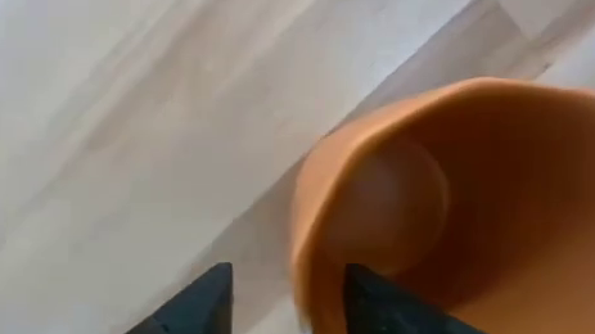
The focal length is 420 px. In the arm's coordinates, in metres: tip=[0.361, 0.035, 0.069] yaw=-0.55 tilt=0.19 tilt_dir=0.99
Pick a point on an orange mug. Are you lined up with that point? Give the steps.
Orange mug: at (482, 192)
Going straight down, the gripper lands at: (278, 225)
Error right in the picture ≈ 0.076 m
Error up in the picture ≈ 0.018 m
Picture right, in the arm's axes = (cos(yaw), sin(yaw)) = (cos(-0.55), sin(-0.55)) = (0.853, -0.523)
Picture up, in the arm's axes = (-sin(yaw), cos(yaw)) = (0.523, 0.853)
Move = error right * picture right + error up * picture up = 0.076 * (0.853, -0.523) + 0.018 * (0.523, 0.853) = (0.074, -0.024) m
Goal = tip + move = (0.361, 0.035) + (0.074, -0.024) = (0.435, 0.011) m
Length of the move = sqrt(0.074^2 + (-0.024)^2) = 0.078 m
Lined up (within 0.02 m)? 0.078 >= 0.02, so no
